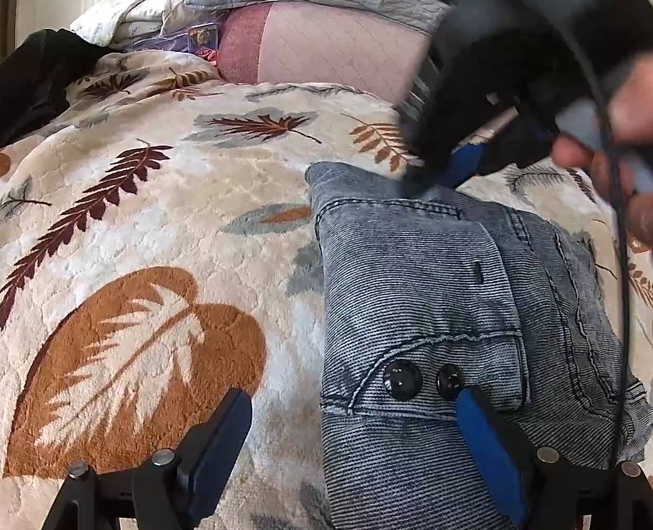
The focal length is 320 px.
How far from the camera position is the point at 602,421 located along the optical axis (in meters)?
0.092

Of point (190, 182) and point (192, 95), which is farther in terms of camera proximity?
point (192, 95)

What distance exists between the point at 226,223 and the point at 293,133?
0.169 meters

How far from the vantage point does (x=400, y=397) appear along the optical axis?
0.316 ft

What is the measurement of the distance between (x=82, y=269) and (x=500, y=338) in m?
0.233

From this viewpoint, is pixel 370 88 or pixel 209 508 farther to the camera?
pixel 370 88

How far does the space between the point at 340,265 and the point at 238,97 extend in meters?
0.398

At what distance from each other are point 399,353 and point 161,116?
1.314 feet

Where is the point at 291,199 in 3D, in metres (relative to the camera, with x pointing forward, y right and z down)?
(0.241, -0.027, -0.051)

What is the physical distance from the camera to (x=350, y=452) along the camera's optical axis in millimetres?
89

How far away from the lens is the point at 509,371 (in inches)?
4.16

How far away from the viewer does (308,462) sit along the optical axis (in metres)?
0.112

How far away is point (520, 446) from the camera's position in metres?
0.064

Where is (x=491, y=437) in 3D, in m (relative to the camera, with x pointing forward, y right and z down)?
(0.072, 0.046, 0.048)

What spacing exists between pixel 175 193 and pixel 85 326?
0.415 feet

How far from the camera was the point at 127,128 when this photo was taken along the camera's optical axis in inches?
11.88

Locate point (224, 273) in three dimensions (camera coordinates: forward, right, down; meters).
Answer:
(0.179, -0.059, 0.004)

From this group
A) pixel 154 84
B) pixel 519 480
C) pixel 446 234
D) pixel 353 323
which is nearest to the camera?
pixel 519 480

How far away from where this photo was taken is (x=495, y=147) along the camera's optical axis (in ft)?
0.528

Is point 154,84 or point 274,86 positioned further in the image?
point 274,86

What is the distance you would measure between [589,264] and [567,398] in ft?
0.444

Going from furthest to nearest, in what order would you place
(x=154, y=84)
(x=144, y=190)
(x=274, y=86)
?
1. (x=274, y=86)
2. (x=154, y=84)
3. (x=144, y=190)

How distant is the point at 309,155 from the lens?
0.298 metres
